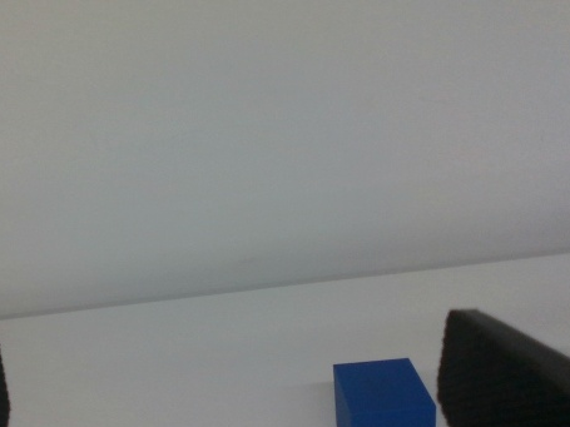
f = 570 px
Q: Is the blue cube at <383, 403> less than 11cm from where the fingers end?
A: no
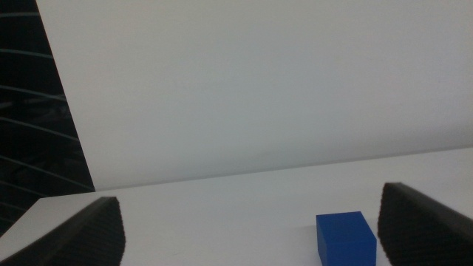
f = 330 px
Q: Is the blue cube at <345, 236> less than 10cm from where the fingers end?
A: no
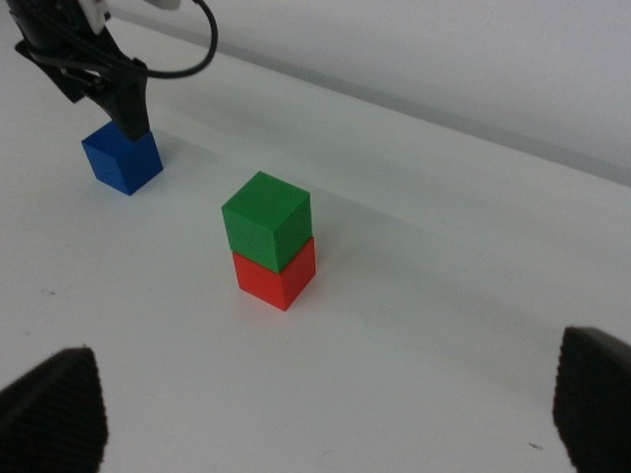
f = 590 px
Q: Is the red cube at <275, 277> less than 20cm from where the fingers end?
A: no
